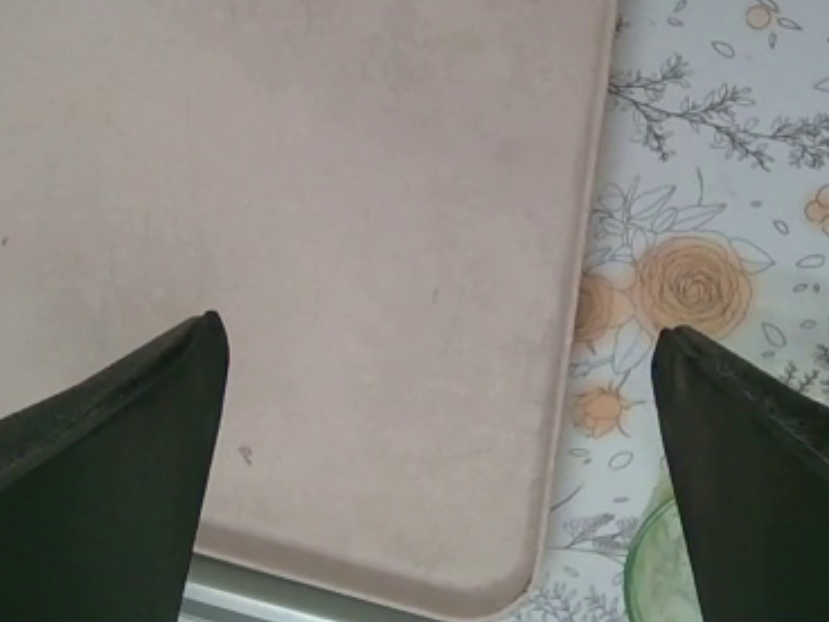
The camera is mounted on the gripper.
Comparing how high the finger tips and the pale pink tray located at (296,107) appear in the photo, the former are lower.
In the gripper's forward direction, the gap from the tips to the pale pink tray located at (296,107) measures 16.7 centimetres.
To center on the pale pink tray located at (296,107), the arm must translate left.
